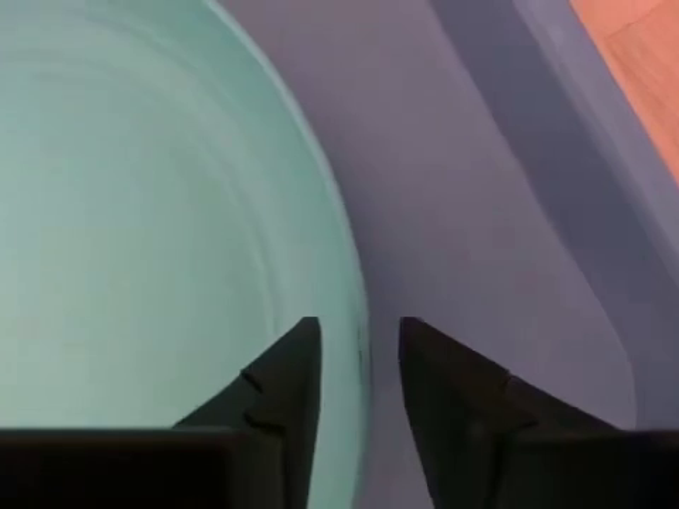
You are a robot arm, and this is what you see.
Operator: how far is it the spot at <596, 112> to the spot at <94, 205>
Give it in centimeters.
Robot: Roughly 15.1 cm
Operator: Kindly provide the distance between the tray floor near <497, 184> and the spot at <494, 125>. Give it in centimeters.
Robot: Roughly 1.6 cm
Operator: The spot at <597, 209> is how far from the spot at <20, 275>? Give it in centimeters.
Robot: Roughly 18.1 cm
Operator: From the camera, how far is the spot at <364, 31>? Give it in centimeters.
Robot: Roughly 13.2 cm
